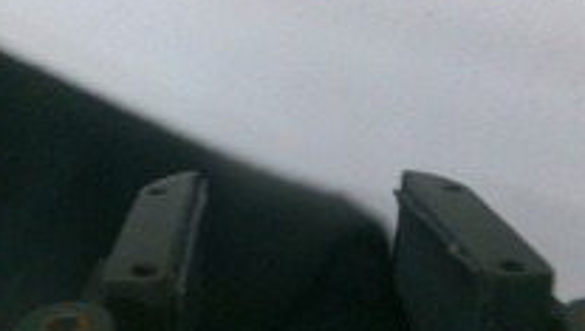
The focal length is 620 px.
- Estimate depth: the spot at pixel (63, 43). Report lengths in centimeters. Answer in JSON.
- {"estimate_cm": 17.7}
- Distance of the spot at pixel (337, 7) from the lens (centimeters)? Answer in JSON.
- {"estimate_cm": 17.9}
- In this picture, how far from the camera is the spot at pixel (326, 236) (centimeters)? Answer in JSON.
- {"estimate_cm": 12.1}
